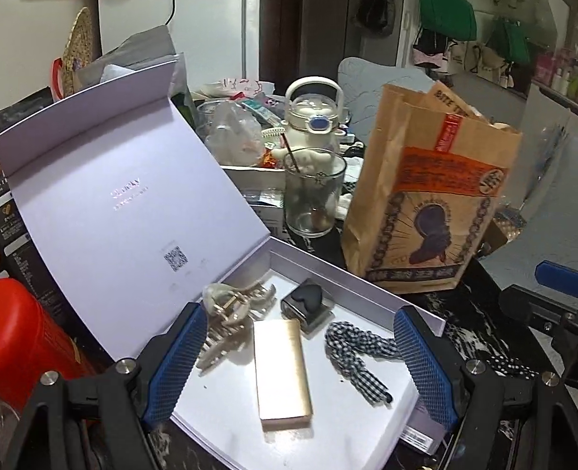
Input: Find the distance between the spot at pixel <425, 252> and the camera. Tell me briefly.
Output: That's 30.2 centimetres.
Input: Compare the depth of the spot at pixel <414, 134> and the spot at pixel <390, 43>; which is closer to the camera? Tell me briefly.
Output: The spot at pixel <414, 134> is closer to the camera.
Input: Verify: the spot at pixel <364, 4> has smaller depth from the camera than the spot at pixel <431, 13>. (Y/N)
Output: N
Input: What's the range from the camera to the spot at pixel <354, 78>? Tell me briefly.
Output: Around 73.3 centimetres.
Input: Is it more than 40 centimetres from the camera to the spot at pixel <351, 89>? (Y/N)
Output: Y
